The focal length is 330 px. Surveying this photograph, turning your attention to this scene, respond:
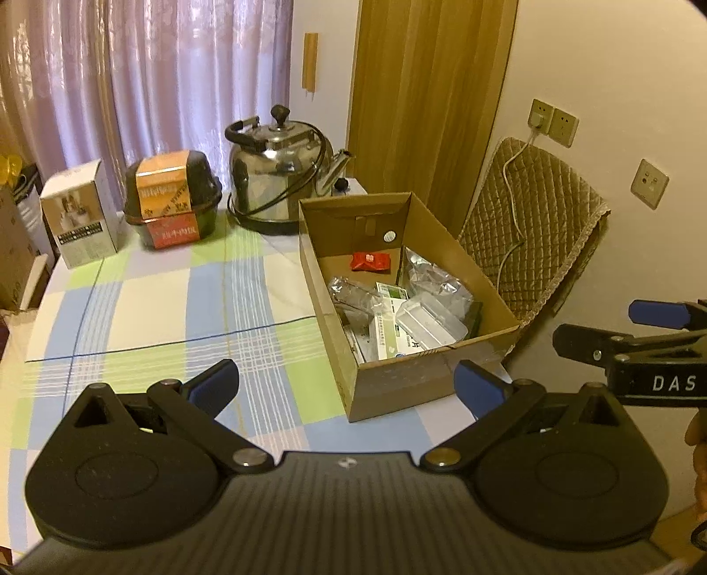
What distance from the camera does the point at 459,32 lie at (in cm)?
67.8

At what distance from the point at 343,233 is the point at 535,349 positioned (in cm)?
77.8

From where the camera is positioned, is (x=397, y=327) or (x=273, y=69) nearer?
(x=397, y=327)

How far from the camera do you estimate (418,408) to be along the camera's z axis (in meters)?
0.416

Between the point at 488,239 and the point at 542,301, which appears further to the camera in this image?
the point at 488,239

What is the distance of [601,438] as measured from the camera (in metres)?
0.052

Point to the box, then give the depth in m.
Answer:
(398, 381), 0.348 m

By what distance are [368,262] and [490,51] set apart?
773 mm

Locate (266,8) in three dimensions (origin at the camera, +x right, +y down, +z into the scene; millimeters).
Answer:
(-364, -1228, 1065)

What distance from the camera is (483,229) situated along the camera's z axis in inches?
39.12

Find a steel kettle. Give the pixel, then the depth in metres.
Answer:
(279,177), 0.607 metres

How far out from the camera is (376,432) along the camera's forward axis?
387 mm

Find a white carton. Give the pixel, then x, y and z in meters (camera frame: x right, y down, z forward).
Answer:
(82, 212), at (-0.528, -0.138, 0.489)

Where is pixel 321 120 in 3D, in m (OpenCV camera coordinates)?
(-0.086, -0.539, 1.010)

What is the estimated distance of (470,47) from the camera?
72.0 cm

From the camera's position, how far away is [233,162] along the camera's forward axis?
0.611 meters

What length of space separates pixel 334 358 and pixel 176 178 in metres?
0.425

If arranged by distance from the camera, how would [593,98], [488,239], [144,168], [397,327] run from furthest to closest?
[488,239], [593,98], [144,168], [397,327]

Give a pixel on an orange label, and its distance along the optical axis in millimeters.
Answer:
(172, 199), 541 millimeters

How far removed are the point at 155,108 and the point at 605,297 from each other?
1.884m

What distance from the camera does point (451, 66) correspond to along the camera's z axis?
0.750 meters
